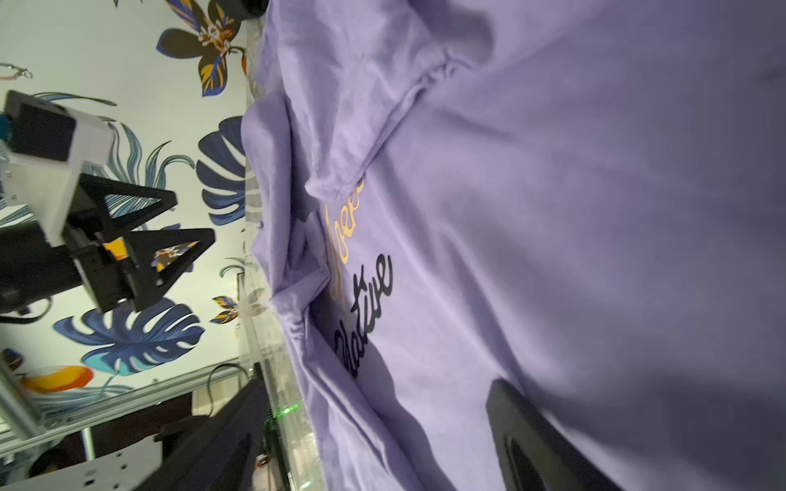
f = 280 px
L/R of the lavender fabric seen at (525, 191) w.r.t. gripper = Right.
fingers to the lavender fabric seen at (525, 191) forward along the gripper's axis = 0.011 m.
